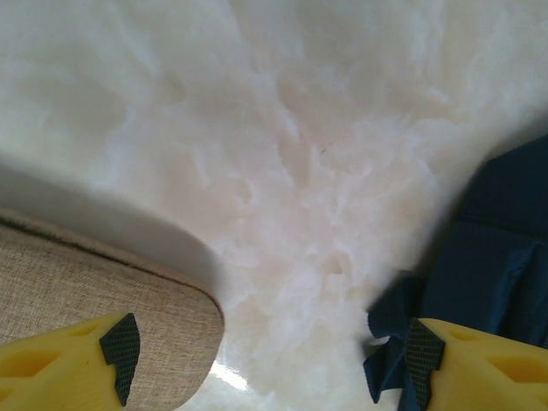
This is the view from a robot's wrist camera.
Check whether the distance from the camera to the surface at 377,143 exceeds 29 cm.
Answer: No
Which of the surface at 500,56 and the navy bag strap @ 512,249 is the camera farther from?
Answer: surface at 500,56
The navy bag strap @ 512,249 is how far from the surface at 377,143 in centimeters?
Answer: 8.3
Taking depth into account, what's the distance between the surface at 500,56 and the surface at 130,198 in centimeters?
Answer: 21.0
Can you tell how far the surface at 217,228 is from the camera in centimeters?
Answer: 16.5
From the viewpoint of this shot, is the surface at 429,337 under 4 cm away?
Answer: No
